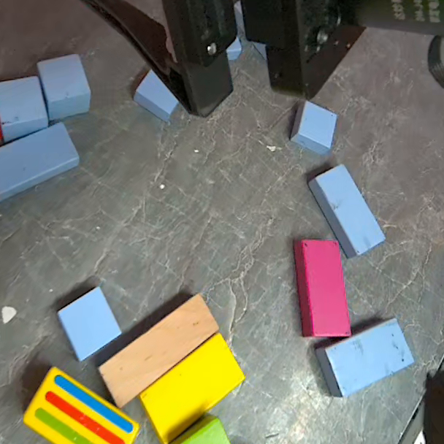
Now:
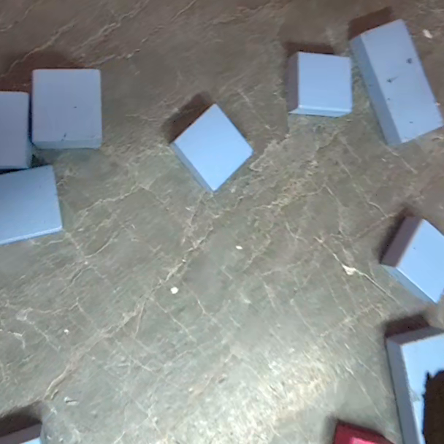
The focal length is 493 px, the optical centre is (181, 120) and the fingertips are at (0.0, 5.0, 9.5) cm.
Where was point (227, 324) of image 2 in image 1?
[202, 199]
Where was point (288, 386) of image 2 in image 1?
[254, 228]
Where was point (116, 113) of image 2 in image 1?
[94, 87]
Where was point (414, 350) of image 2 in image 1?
[325, 176]
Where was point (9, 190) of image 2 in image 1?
[39, 141]
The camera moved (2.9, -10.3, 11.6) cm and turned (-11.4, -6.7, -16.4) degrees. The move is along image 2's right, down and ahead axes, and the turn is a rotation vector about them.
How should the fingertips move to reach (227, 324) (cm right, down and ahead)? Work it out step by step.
In image 1: (202, 199)
Lens distortion: small
Without the rotation = (202, 199) rotated by (11.4, 6.7, 16.4) degrees = (250, 113)
Disparity in y = 113 - 324 = -211 px
Pixels from centre = 113 - 120 = -7 px
Depth = (focal length * move down - pixels from centre * move ahead) / disparity = (493 * (-10.3) - (-7) * 11.6) / (-211) = (-5077.9 - (-81.2)) / (-211) = -4996.7 / (-211) = 23.7 cm
Right of the camera: about 2.2 cm
Down from the camera: about 9.2 cm
Offset = (right, down, depth) - fingertips = (2.2, 9.2, 23.7) - (0.0, 5.0, 9.5) = (2.2, 4.2, 14.2) cm
Is that point where the fingertips would close? no
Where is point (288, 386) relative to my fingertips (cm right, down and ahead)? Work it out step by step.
In image 1: (254, 228)
Lens distortion: small
Without the rotation = (254, 228) rotated by (11.4, 6.7, 16.4) degrees = (291, 155)
Disparity in y = 155 - 386 = -231 px
Pixels from centre = 155 - 120 = 35 px
Depth = (focal length * move down - pixels from centre * move ahead) / disparity = (493 * (-10.3) - 35 * 11.6) / (-231) = (-5077.9 - 406) / (-231) = -5483.9 / (-231) = 23.7 cm
Right of the camera: about 5.2 cm
Down from the camera: about 12.0 cm
Offset = (right, down, depth) - fingertips = (5.2, 12.0, 23.7) - (0.0, 5.0, 9.5) = (5.2, 7.0, 14.2) cm
Is that point where the fingertips would close? no
